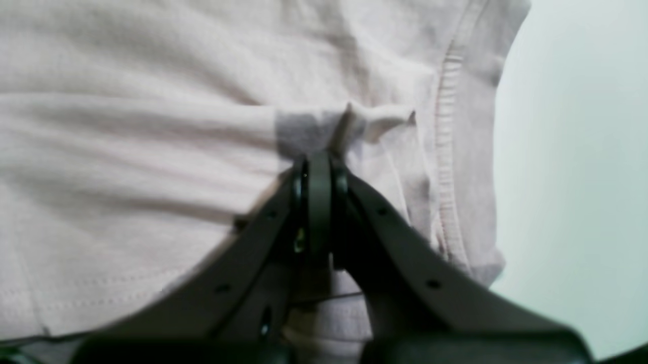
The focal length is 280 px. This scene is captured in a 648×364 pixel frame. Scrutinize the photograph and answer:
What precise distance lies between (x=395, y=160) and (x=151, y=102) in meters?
0.10

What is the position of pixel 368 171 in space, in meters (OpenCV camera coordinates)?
(0.019, -0.005, 0.122)

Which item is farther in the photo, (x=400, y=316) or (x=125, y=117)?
(x=125, y=117)

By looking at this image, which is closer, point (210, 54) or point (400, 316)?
point (400, 316)

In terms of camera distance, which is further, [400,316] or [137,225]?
[137,225]

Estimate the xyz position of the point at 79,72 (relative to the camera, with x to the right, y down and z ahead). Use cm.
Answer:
(-9.0, -4.1, 10.1)

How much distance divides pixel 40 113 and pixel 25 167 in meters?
0.02

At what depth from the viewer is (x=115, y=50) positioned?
10.3cm

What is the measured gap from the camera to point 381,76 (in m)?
0.12

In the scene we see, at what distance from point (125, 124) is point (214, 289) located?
8.1 cm

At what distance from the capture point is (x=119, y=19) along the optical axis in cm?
10.1

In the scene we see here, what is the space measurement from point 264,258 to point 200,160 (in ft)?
0.20

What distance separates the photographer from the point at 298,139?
11.2 cm

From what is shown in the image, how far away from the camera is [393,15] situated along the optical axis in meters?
0.13

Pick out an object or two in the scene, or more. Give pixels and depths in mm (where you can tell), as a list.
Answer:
- T-shirt (127, 141): 104 mm
- stitched hem (445, 152)

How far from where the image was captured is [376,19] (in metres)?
0.13

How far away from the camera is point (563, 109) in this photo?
0.522 ft

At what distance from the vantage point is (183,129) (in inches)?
4.27
